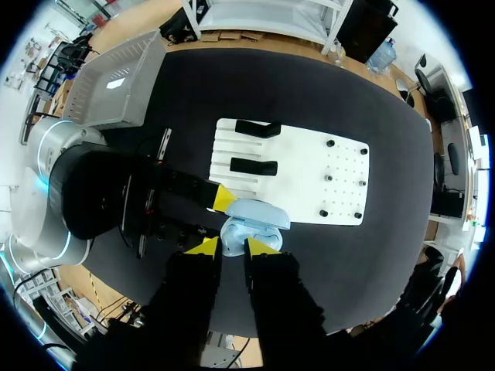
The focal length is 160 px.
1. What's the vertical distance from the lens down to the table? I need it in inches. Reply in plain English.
It's 10.5in up.
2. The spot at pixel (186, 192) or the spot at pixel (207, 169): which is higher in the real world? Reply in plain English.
The spot at pixel (186, 192) is higher.
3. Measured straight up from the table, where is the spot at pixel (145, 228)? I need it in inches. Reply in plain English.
It's 5.6in up.
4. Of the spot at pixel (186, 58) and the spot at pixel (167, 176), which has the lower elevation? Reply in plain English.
The spot at pixel (186, 58) is lower.
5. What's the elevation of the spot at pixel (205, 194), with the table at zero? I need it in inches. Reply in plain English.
It's 5.6in up.
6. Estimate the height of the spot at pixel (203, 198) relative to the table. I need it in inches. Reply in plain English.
It's 5.6in up.
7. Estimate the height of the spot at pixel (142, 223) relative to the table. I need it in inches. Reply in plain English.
Its height is 5.7in.
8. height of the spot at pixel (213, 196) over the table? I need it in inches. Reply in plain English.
It's 5.6in up.
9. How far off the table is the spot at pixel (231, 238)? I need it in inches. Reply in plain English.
Its height is 6.1in.
